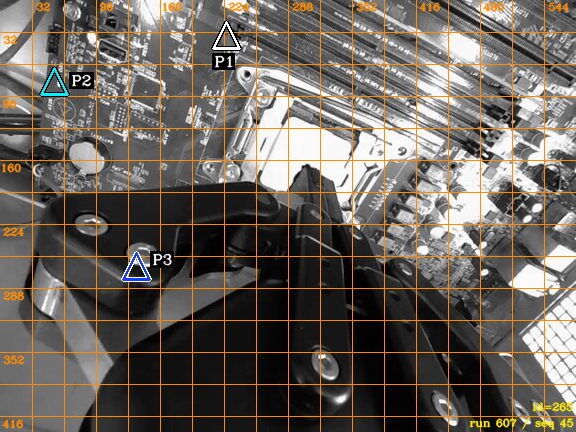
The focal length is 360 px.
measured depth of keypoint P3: 70mm
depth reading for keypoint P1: 158mm
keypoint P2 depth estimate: 188mm
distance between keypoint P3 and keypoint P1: 125mm
